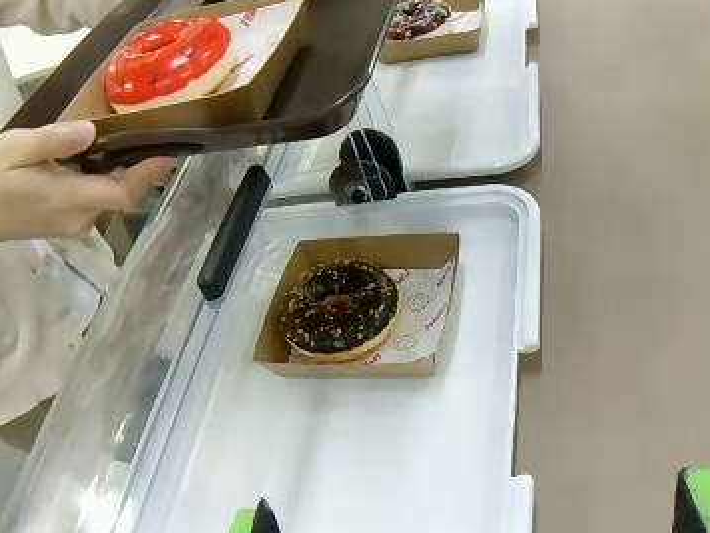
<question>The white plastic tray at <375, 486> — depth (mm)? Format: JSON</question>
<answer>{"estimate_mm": 459}</answer>
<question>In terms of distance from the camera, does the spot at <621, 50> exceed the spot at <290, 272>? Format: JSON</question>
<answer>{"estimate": true}</answer>
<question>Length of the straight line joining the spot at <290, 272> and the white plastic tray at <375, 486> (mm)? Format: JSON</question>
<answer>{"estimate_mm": 206}</answer>
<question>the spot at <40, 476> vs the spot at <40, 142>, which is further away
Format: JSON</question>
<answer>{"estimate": "spot at <40, 142>"}</answer>
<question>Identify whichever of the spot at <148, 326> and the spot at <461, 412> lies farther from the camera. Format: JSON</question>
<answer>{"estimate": "spot at <461, 412>"}</answer>
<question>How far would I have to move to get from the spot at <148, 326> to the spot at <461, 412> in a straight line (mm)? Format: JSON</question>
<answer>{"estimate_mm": 227}</answer>
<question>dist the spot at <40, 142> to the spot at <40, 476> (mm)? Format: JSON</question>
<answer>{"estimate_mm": 200}</answer>
